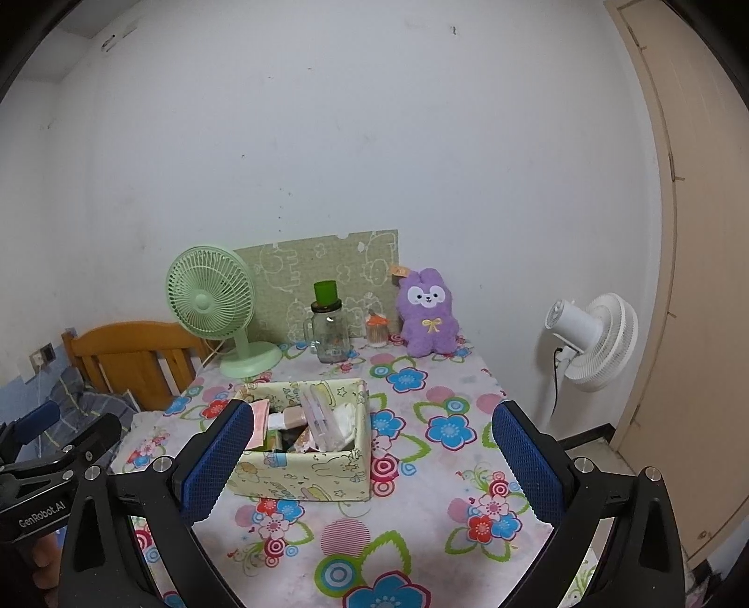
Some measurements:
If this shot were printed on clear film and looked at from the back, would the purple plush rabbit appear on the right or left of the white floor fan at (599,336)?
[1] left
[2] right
2
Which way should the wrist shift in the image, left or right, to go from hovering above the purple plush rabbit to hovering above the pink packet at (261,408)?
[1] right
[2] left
2
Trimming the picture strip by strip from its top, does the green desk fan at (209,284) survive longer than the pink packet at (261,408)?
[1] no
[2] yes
1
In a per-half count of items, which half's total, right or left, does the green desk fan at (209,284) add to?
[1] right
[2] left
2
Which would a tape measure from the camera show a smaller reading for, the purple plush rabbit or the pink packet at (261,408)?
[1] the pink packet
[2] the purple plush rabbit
1
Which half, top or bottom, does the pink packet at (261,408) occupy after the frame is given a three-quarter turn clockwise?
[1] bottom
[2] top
1
